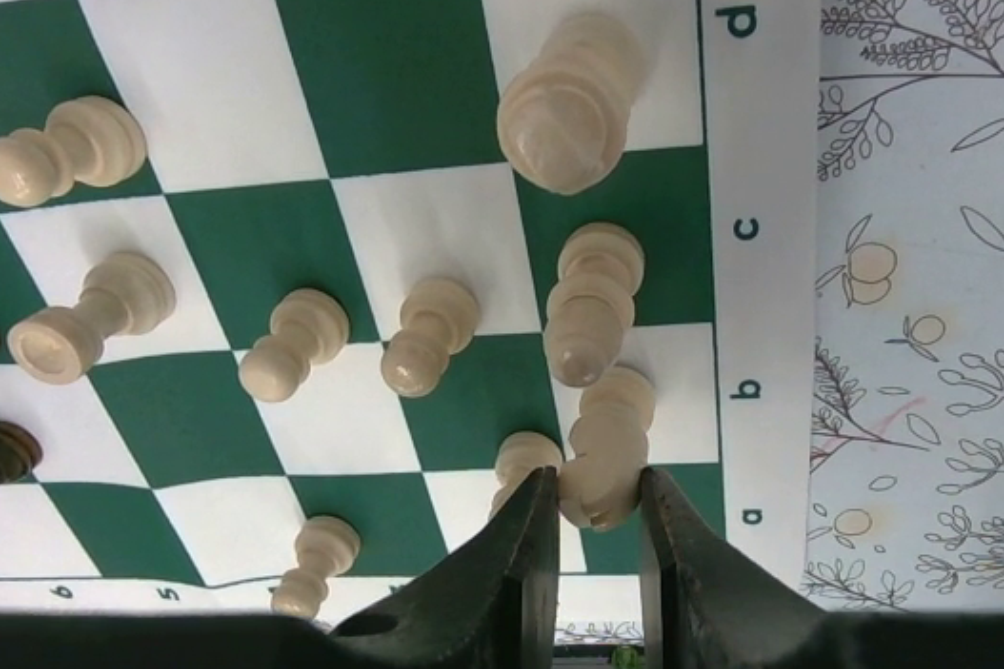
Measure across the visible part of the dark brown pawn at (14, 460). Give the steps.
Real size ≈ 1.4 cm
Endpoints: (14, 425), (14, 481)
Size in the image = 481 - 425 = 56 px
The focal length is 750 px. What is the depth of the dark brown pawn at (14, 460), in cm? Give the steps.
Depth = focal length · real size / size in the image = 750 · 1.4 / 56 = 18.8 cm
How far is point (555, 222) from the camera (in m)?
0.148
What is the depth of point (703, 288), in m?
0.153
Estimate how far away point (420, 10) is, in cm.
12.9
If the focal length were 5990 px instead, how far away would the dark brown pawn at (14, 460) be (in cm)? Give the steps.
Depth = focal length · real size / size in the image = 5990 · 1.4 / 56 = 149.8 cm
